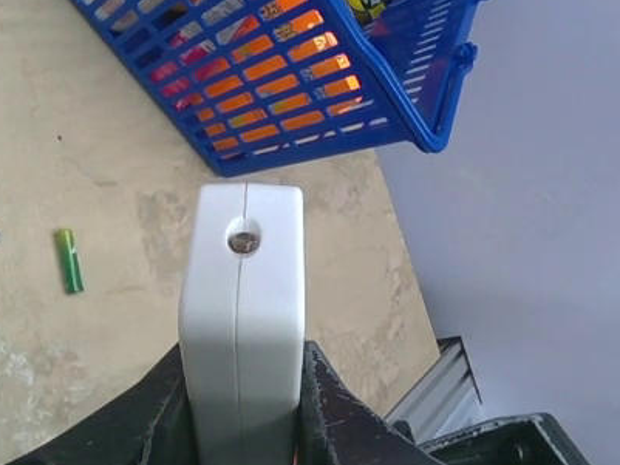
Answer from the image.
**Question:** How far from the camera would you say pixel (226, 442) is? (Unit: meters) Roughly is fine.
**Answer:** Its depth is about 0.11 meters.

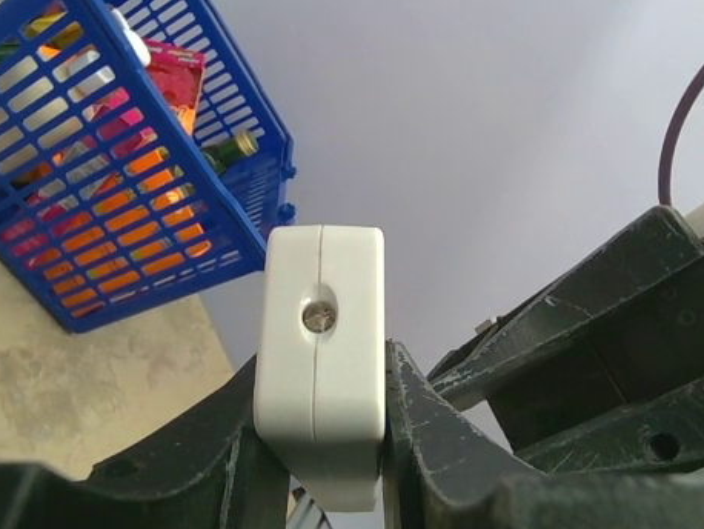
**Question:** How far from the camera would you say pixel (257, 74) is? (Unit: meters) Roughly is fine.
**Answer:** Its depth is about 0.85 meters.

